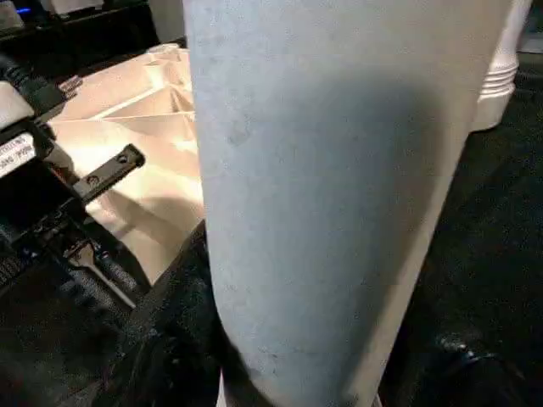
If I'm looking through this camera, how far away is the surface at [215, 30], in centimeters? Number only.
4.5
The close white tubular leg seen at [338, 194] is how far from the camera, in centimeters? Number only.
5.0
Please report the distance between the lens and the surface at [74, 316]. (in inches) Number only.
8.1
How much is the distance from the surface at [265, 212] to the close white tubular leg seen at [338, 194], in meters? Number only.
0.012
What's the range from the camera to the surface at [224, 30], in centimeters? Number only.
4.4
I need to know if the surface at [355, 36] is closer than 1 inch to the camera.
no
